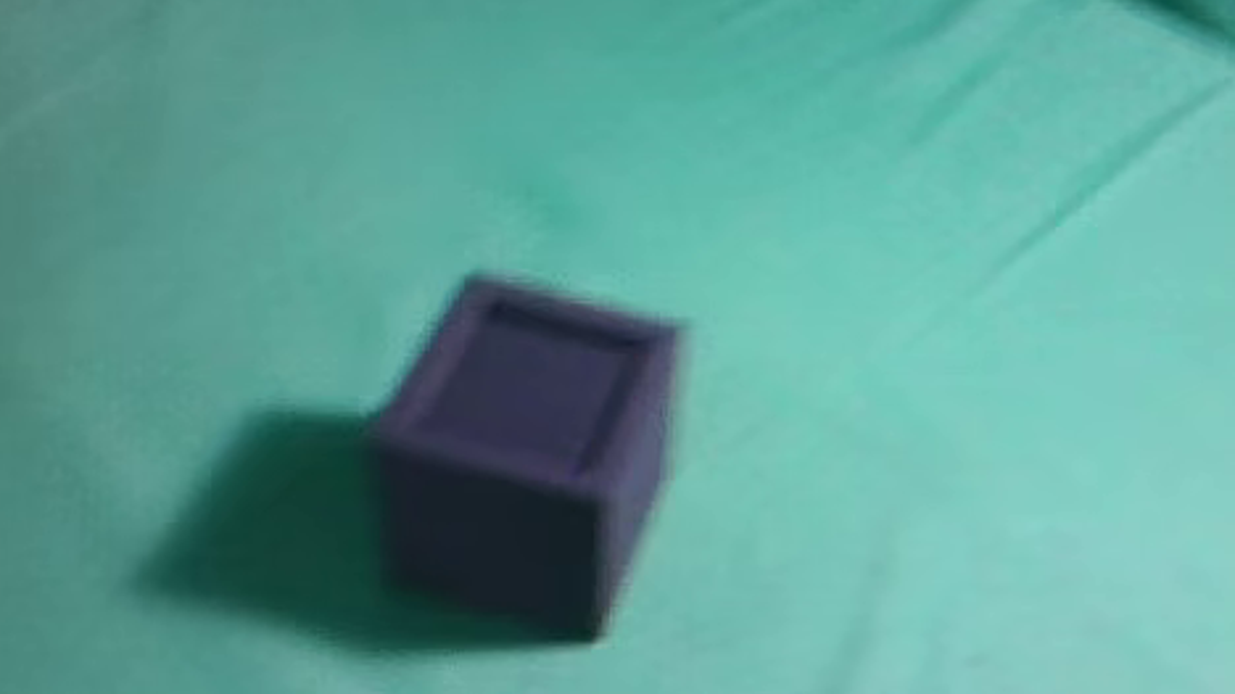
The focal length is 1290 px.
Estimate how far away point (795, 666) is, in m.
0.451
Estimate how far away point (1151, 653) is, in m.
0.463
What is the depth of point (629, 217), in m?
0.604
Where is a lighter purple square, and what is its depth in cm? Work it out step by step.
Pixel: (555, 383)
Edge pixels: (463, 605), (572, 299)
Apparent size = √((572 - 463)² + (605 - 299)²) = 325 px
Physical size ≈ 11.1 cm
Distance = focal length × physical size / apparent size = 1290 × 11.1 / 325 = 44.1 cm
